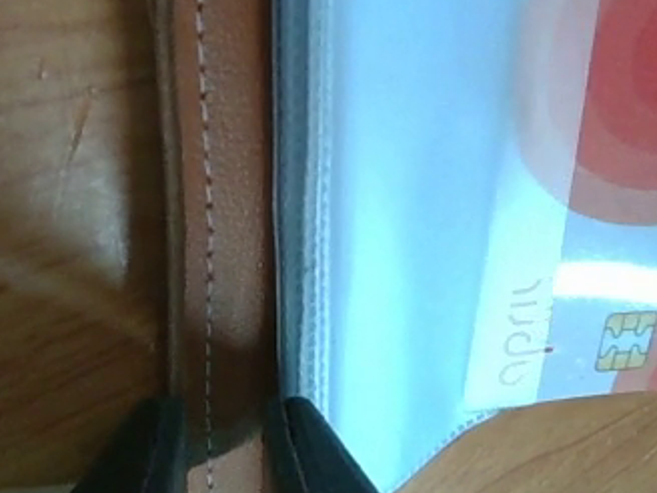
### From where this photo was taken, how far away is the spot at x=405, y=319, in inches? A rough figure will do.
4

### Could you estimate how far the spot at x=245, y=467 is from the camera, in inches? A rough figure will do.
4

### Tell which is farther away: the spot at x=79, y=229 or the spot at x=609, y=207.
spot at x=609, y=207

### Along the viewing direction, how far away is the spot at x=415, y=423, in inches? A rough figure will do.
5

